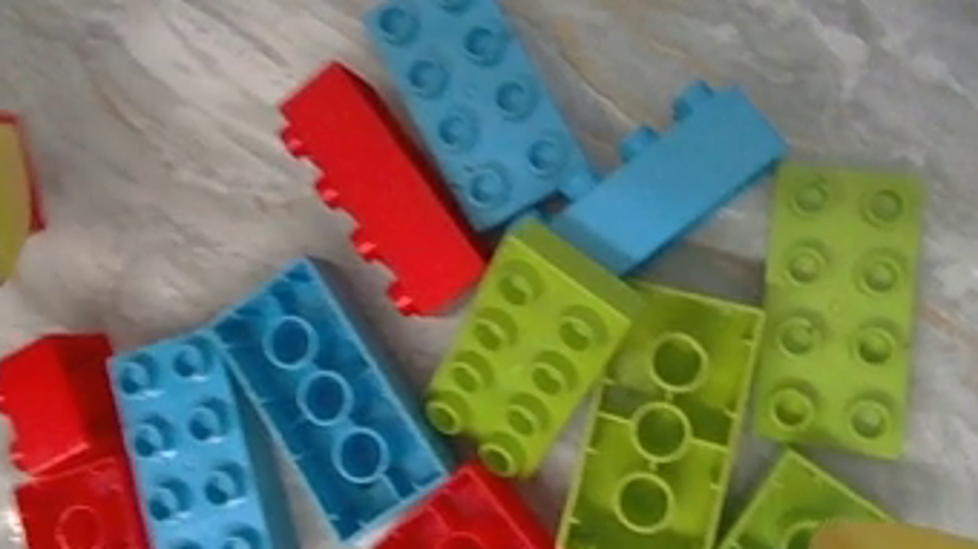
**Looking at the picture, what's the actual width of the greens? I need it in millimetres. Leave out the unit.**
32

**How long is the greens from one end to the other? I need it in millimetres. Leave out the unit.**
64

